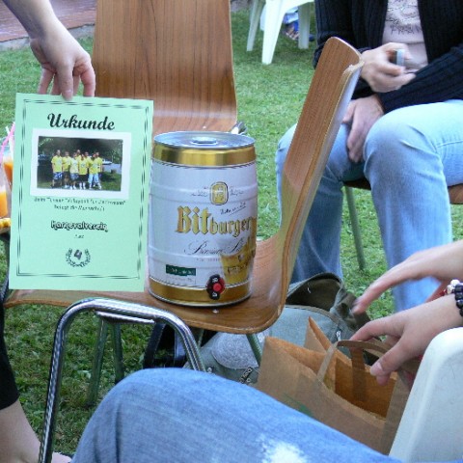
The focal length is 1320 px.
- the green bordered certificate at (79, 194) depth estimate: 6.4 ft
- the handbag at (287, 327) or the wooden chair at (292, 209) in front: The wooden chair
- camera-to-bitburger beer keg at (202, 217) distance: 6.3 ft
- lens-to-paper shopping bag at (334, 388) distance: 6.0 ft
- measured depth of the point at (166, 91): 10.0 ft
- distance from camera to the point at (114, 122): 6.4 ft
